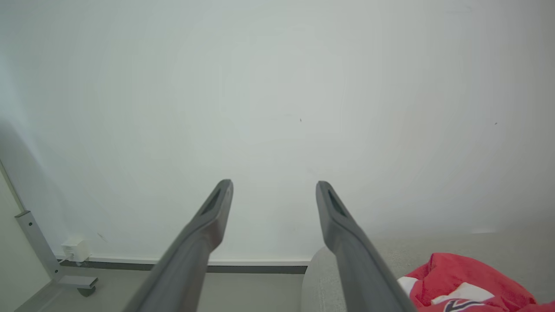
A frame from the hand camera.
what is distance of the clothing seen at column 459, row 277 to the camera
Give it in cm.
28.8
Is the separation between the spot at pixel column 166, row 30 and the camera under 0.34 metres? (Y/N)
N
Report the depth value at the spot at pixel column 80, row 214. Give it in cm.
85.4
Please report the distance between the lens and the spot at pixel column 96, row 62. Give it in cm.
62.5
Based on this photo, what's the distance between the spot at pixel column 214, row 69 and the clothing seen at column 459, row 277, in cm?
69.4
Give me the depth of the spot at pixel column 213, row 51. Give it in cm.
58.2
